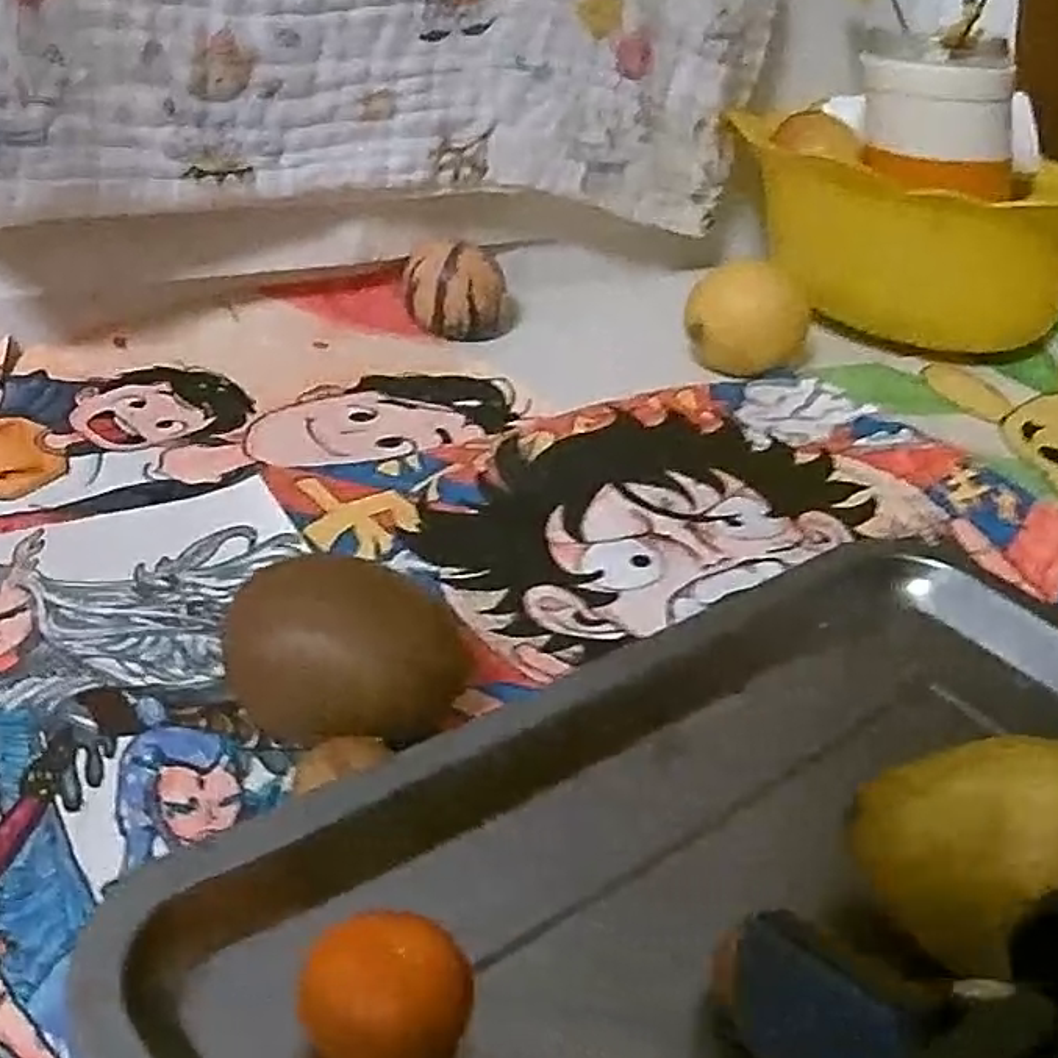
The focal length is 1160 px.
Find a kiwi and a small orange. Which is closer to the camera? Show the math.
Kiwi: pixel (347, 650), depth ≈ 29.1 cm
Small orange: pixel (386, 994), depth ≈ 20.6 cm
Comparison: 20.6 < 29.1
Answer: small orange
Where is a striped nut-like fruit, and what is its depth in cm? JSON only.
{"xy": [457, 291], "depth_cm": 54.0}
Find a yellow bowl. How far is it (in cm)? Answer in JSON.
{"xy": [925, 244], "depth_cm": 48.6}
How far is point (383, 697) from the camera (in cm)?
29.1
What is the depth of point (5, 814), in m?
0.288
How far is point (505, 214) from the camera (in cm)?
57.5
